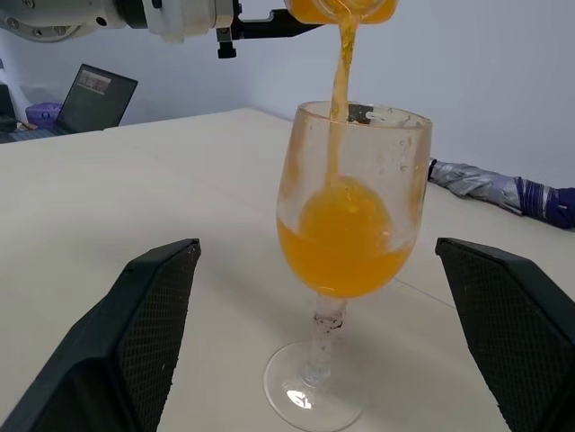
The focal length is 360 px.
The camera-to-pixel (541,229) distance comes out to 465 millimetres.
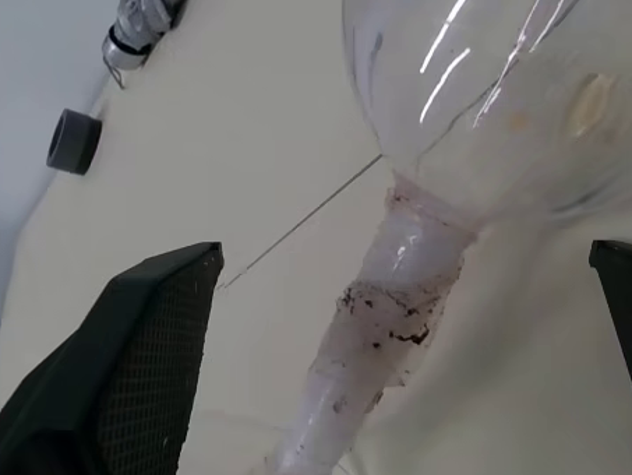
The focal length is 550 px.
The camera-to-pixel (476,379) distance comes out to 124 millimetres.
